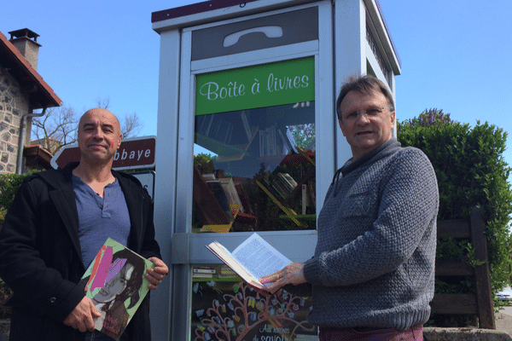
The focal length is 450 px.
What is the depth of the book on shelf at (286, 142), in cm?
300.0
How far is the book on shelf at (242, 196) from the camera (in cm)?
302.5
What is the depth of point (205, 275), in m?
2.953
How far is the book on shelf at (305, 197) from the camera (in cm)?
287.5
